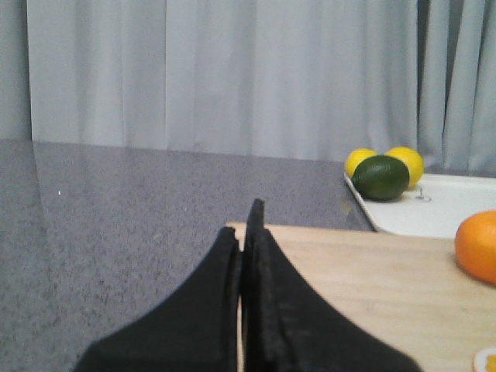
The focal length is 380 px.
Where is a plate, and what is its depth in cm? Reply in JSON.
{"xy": [431, 209], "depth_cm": 55.0}
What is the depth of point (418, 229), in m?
0.480
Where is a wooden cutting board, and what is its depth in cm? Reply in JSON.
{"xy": [401, 287], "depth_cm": 32.8}
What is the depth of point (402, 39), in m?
0.718
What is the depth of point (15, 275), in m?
0.342
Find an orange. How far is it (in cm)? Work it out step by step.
Location: (476, 234)
Edges: (475, 214), (475, 277)
Span in the image = 277 - 214 = 63 px
Actual span ≈ 5.8 cm
Depth = focal length * actual span / span in the image = 380 * 5.8 / 63 = 35.0 cm
